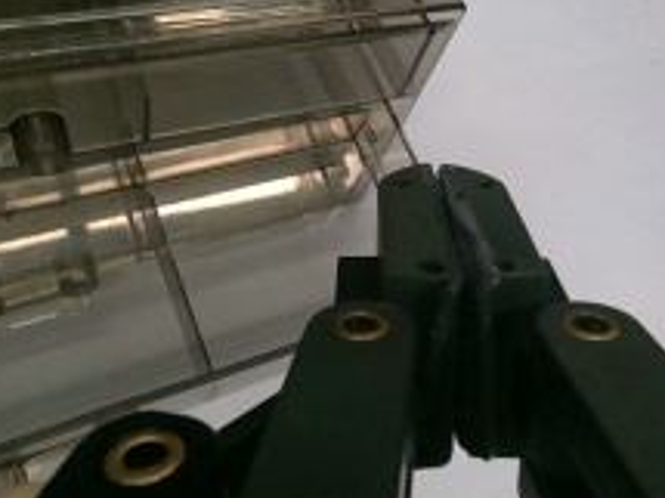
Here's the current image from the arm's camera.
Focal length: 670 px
Compare the point at 320,23 with the point at 533,23: which one is closer to the camera? Answer in a sentence.
Of the point at 320,23 and the point at 533,23, the shallower in depth is the point at 320,23.

The point at 81,214 is how far from the camera? Measure in millimeters. Answer in a sentence.
The camera sees the point at 81,214 at a depth of 199 millimetres.

Along the optical axis, what's the offset from the point at 168,69 to the point at 406,57? Measure in millimeters. Answer in a sentence.
In this image, the point at 406,57 is behind the point at 168,69 by roughly 28 millimetres.

Figure out whether the point at 601,131 or the point at 381,100 is nearer the camera. Answer in a sentence.
When the point at 381,100 and the point at 601,131 are compared by distance to the camera, the closer is the point at 381,100.

How far does the point at 168,69 sit from the point at 601,131? Measure in millimeters. Answer in a sentence.
Measured point to point, the point at 601,131 and the point at 168,69 are 228 millimetres apart.

